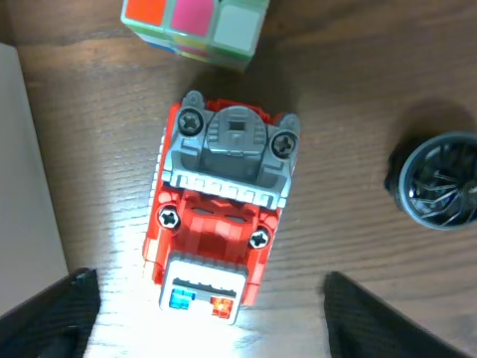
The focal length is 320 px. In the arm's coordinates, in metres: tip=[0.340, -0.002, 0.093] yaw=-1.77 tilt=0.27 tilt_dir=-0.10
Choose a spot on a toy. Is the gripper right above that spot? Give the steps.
Toy: pixel (227, 158)
Spot straight below the gripper: (210, 243)
Gap right in the image ≈ 0.006 m
Gap up in the image ≈ 0.036 m
Image right, in the arm's axes = (cos(yaw), sin(yaw)) = (cos(-1.77), sin(-1.77)) = (-0.198, -0.980)
Image up, in the arm's axes = (-sin(yaw), cos(yaw)) = (0.980, -0.198)
Move = gap right × image right + gap up × image up = 0.006 × (-0.198, -0.980) + 0.036 × (0.980, -0.198) = (0.034, -0.013) m
Goal = tip + move = (0.340, -0.002) + (0.034, -0.013) = (0.374, -0.015) m
Distance to move = √(0.034² + (-0.013)²) = 0.036 m
Lined up (within 0.02 m)? 0.036 ≥ 0.02, so no
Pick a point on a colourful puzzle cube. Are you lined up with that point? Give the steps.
Colourful puzzle cube: pixel (207, 30)
Spot straight below the gripper: (210, 243)
Gap right in the image ≈ -0.002 m
Gap up in the image ≈ 0.087 m
Image right, in the arm's axes = (cos(yaw), sin(yaw)) = (cos(-1.77), sin(-1.77)) = (-0.198, -0.980)
Image up, in the arm's axes = (-sin(yaw), cos(yaw)) = (0.980, -0.198)
Move = gap right × image right + gap up × image up = -0.002 × (-0.198, -0.980) + 0.087 × (0.980, -0.198) = (0.086, -0.015) m
Goal = tip + move = (0.340, -0.002) + (0.086, -0.015) = (0.426, -0.017) m
Distance to move = √(0.086² + (-0.015)²) = 0.087 m
Lined up (within 0.02 m)? 0.087 ≥ 0.02, so no
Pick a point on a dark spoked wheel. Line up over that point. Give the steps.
Dark spoked wheel: pixel (452, 173)
Spot straight below the gripper: (210, 243)
Gap right in the image ≈ 0.124 m
Gap up in the image ≈ 0.026 m
Image right, in the arm's axes = (cos(yaw), sin(yaw)) = (cos(-1.77), sin(-1.77)) = (-0.198, -0.980)
Image up, in the arm's axes = (-sin(yaw), cos(yaw)) = (0.980, -0.198)
Move = gap right × image right + gap up × image up = 0.124 × (-0.198, -0.980) + 0.026 × (0.980, -0.198) = (0.001, -0.127) m
Goal = tip + move = (0.340, -0.002) + (0.001, -0.127) = (0.341, -0.129) m
Distance to move = √(0.001² + (-0.127)²) = 0.127 m
Lined up to begin with (within 0.02 m)? 0.127 ≥ 0.02, so no
